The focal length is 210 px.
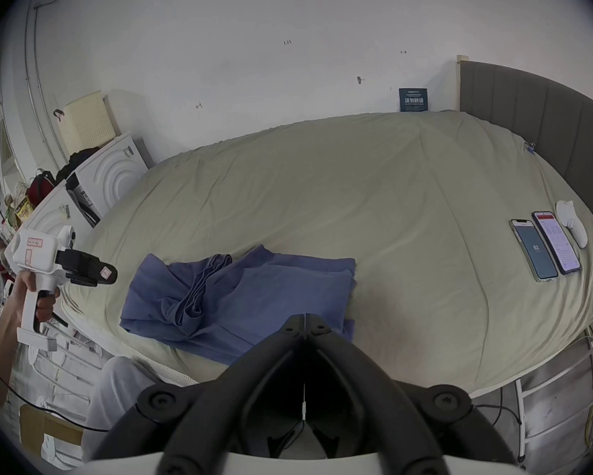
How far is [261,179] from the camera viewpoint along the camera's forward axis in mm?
564

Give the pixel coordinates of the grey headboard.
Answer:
(561,131)

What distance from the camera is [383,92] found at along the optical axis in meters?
0.89

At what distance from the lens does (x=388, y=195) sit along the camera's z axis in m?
0.40

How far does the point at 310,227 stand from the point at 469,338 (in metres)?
0.32

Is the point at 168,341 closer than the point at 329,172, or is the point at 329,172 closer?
the point at 168,341

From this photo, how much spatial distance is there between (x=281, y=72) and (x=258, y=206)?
0.92 metres

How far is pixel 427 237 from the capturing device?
30.3 cm

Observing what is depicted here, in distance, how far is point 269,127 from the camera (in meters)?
1.14

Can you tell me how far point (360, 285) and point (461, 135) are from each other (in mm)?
685

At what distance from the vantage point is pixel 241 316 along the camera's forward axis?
0.901ft

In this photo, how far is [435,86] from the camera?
78.4 centimetres

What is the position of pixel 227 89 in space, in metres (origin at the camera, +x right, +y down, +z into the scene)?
(-0.418, -0.867, 0.979)

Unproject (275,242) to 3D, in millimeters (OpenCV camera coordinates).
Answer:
(-38, 10, 377)

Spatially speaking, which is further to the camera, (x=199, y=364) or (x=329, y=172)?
(x=329, y=172)

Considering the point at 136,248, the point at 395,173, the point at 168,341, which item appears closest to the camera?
the point at 168,341

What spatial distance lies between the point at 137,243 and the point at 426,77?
1528mm

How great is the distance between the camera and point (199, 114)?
1.10 m
